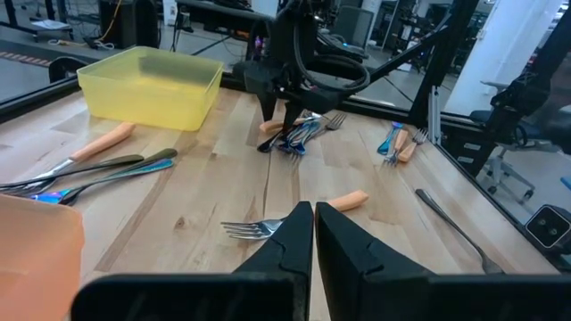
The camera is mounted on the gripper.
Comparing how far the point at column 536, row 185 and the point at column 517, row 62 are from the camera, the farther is the point at column 517, row 62.
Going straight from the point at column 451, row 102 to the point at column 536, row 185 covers 1.33 m.
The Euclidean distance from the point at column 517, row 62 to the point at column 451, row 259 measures 4.05 m.
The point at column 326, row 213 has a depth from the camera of 0.09 m.
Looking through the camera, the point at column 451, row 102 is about 3.60 m away.
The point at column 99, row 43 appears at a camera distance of 3.76 m.
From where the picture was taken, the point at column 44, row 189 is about 0.30 m away.
